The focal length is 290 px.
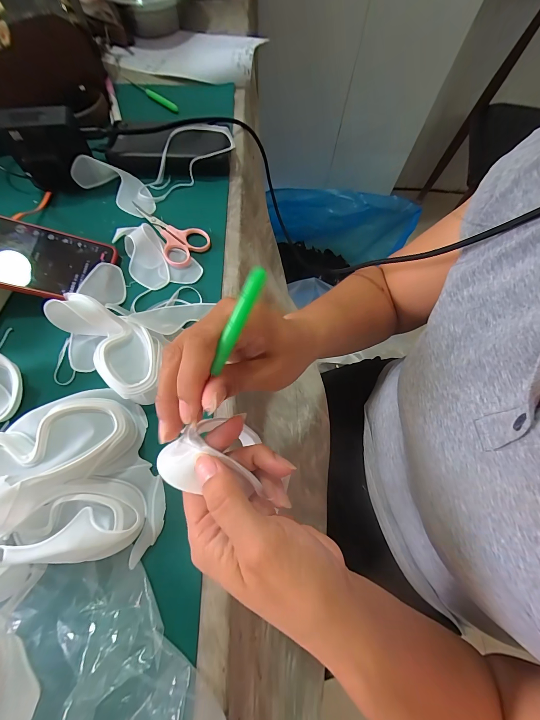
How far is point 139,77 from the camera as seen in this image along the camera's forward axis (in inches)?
17.69

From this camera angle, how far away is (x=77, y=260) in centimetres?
32.1

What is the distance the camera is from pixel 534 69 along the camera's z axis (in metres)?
0.99

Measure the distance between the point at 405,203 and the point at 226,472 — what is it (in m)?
1.07

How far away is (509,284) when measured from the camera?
198mm

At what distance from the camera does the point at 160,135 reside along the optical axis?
0.36 m

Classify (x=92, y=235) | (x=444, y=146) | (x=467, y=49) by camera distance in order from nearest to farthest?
1. (x=92, y=235)
2. (x=467, y=49)
3. (x=444, y=146)

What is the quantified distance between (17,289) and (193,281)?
6.77 inches

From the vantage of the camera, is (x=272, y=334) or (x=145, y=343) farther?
(x=145, y=343)

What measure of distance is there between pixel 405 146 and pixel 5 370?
4.444 feet

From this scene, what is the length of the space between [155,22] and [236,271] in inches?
18.07

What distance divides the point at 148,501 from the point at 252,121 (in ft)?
2.81

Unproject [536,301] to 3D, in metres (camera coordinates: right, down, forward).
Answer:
(0.168, -0.037, 0.185)

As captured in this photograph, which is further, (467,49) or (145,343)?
(467,49)

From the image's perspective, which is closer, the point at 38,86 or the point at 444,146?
the point at 38,86

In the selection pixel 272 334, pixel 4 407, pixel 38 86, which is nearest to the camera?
pixel 272 334

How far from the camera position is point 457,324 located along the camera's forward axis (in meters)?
0.23

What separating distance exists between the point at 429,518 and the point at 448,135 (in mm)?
1571

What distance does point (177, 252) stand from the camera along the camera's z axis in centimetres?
34.7

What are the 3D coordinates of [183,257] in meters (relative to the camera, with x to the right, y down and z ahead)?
(-0.102, -0.122, 0.346)

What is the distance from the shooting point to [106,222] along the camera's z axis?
0.36 metres

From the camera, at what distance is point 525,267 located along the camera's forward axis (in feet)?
0.64

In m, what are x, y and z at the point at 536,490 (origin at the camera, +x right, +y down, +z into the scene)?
(0.152, 0.074, 0.167)
